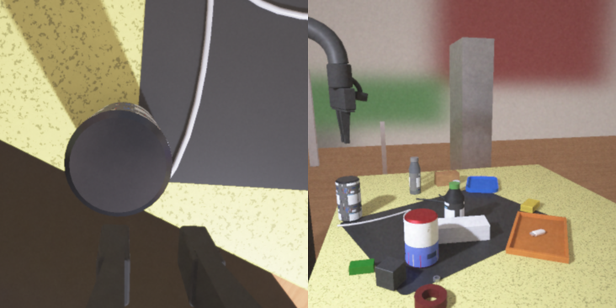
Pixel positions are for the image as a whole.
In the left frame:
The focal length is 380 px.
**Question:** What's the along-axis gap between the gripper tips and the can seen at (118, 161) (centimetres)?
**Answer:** 10.9 cm ahead.

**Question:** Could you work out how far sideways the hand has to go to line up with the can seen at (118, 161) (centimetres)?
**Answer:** Looks like 1.3 cm left.

